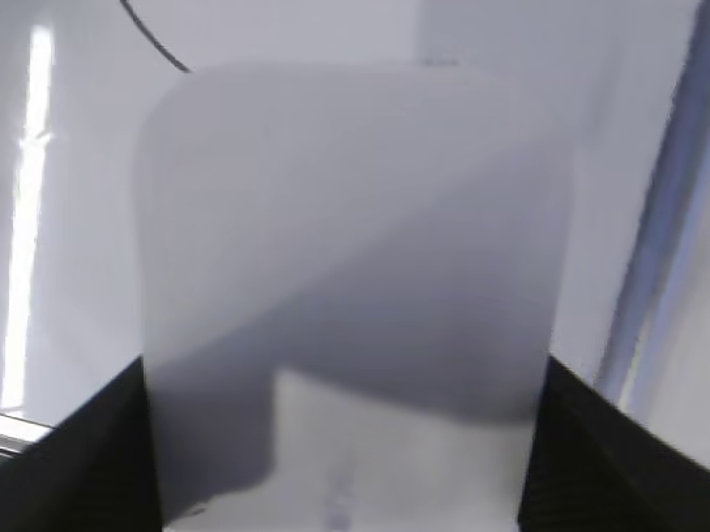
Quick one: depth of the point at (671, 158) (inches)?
9.3 inches

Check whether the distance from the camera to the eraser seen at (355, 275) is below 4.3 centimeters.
no

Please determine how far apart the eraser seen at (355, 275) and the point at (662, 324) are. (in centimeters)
21.5 centimeters

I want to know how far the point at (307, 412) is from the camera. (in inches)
3.9 inches

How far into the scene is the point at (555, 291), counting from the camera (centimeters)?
25.5 centimeters

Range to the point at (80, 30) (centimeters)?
25.1 centimeters

